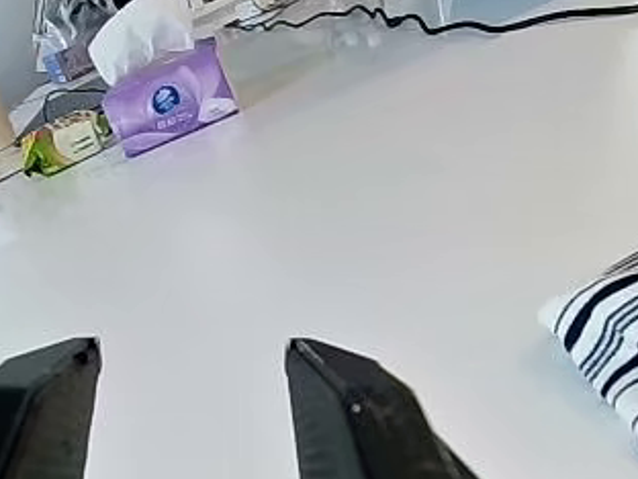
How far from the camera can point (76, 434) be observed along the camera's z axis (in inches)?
3.06

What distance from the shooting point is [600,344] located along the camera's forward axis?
7.03 inches

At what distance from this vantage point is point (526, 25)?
49.7 centimetres

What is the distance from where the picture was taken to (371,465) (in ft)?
0.206

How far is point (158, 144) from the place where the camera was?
1.973 feet

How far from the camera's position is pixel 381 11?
707mm

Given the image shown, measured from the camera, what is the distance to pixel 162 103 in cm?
58.4

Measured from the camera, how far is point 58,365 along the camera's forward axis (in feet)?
0.251
